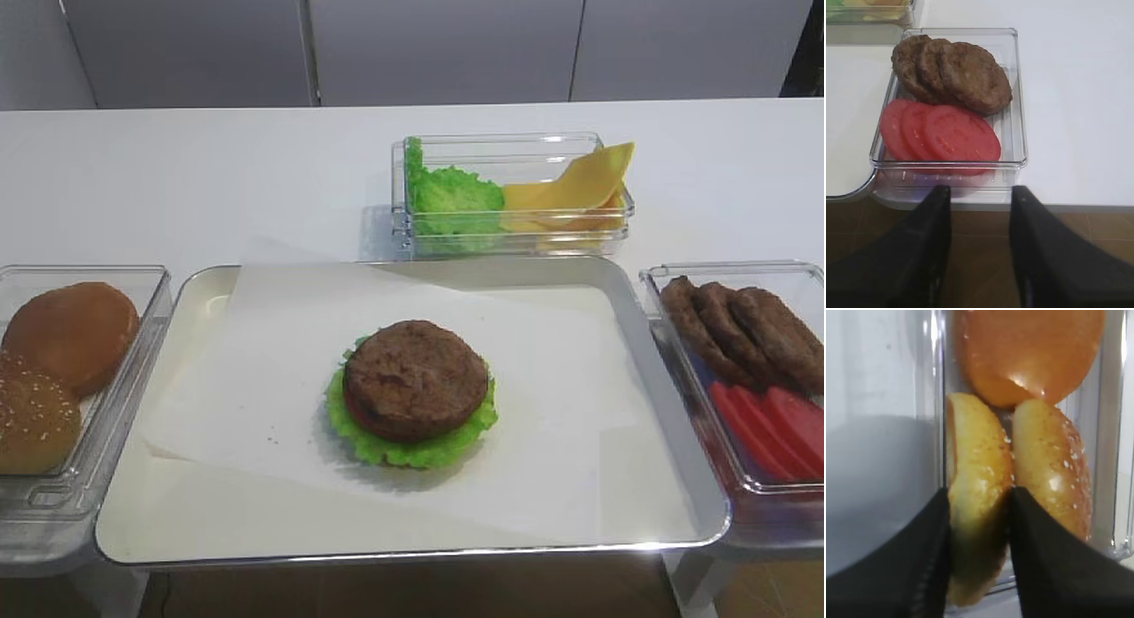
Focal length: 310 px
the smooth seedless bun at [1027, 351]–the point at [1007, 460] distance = 8.2cm
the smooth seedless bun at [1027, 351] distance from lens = 17.4cm
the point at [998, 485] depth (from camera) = 11.2cm
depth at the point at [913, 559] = 7.1cm
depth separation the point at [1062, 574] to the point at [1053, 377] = 12.2cm
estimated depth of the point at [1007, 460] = 12.3cm
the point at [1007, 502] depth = 11.6cm
